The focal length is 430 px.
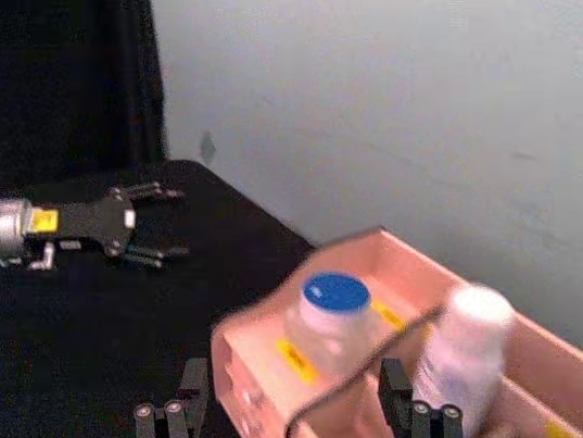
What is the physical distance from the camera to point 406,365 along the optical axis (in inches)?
13.04

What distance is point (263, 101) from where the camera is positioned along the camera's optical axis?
676 millimetres

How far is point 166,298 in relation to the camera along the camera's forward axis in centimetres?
52.3

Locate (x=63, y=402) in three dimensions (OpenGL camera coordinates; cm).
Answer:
(-21.2, -17.1, -38.0)

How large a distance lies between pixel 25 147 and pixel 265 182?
525mm

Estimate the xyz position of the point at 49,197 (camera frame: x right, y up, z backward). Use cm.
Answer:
(-44.2, 4.0, -76.1)

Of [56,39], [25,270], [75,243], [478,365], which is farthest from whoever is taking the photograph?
[56,39]

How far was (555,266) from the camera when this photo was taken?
0.38 m

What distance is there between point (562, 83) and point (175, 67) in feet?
2.47

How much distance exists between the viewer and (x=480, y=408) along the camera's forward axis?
257mm

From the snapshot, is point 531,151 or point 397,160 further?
point 397,160

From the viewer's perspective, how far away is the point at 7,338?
0.44 meters

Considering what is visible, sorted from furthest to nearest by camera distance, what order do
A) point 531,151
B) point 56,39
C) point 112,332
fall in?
point 56,39 → point 112,332 → point 531,151

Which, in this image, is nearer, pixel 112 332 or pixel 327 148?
pixel 112 332

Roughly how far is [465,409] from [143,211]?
60.2 cm

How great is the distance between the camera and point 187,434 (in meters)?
0.12

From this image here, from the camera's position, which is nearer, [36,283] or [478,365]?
[478,365]

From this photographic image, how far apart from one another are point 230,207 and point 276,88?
22.3cm

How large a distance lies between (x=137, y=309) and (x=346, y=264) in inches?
10.27

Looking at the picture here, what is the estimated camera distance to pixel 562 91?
343mm

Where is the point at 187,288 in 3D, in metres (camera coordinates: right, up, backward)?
(-0.134, -0.090, -0.543)

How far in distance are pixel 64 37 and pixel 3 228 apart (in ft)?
2.05

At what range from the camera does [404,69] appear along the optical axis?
453mm
